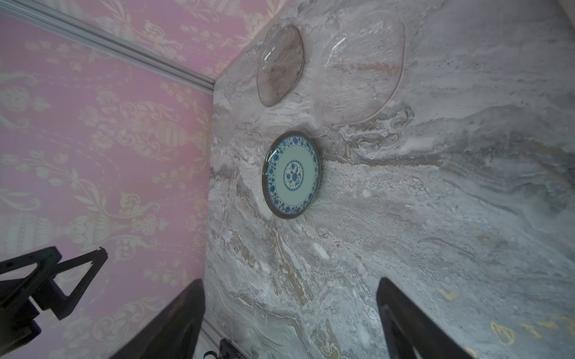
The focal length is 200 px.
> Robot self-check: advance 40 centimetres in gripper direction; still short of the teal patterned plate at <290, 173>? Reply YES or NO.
NO
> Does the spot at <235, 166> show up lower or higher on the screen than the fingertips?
higher
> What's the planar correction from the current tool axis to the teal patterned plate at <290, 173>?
right 0.6 centimetres, down 8.5 centimetres
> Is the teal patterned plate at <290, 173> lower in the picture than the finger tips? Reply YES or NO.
NO
